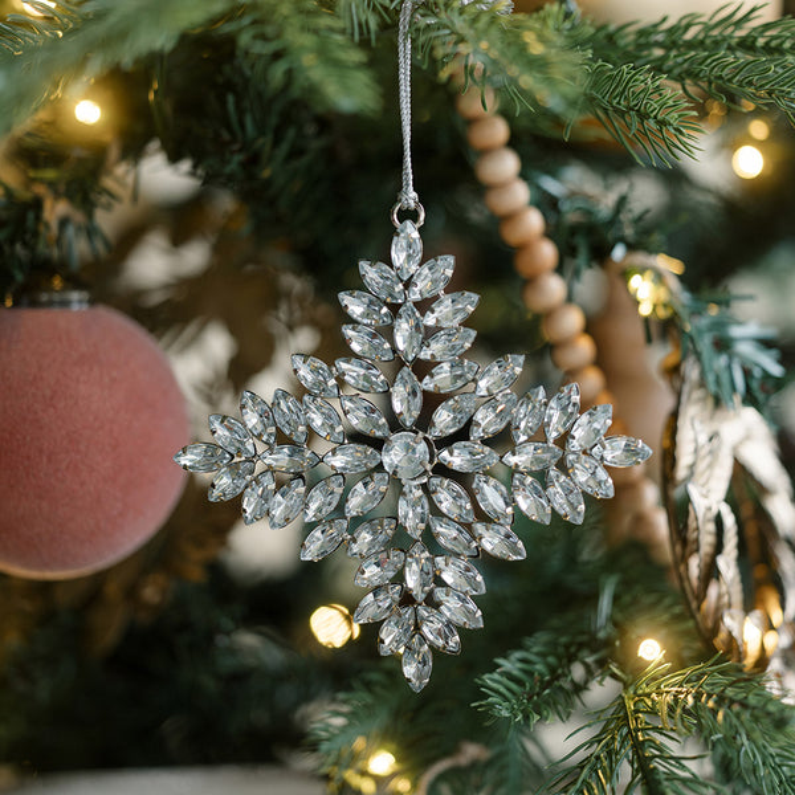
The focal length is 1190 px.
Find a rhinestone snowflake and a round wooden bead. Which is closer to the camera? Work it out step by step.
Rhinestone snowflake: pixel (414, 456), depth: about 28.7 cm
Round wooden bead: pixel (497, 167), depth: about 33.3 cm
Depths: 28.7 < 33.3
Closer to the camera: rhinestone snowflake
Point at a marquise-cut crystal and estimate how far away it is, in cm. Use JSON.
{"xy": [407, 398], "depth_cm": 29.0}
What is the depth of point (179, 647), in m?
0.442
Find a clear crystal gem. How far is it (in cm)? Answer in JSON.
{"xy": [416, 663], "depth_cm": 29.1}
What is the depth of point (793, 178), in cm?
43.1
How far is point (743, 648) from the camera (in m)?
0.306
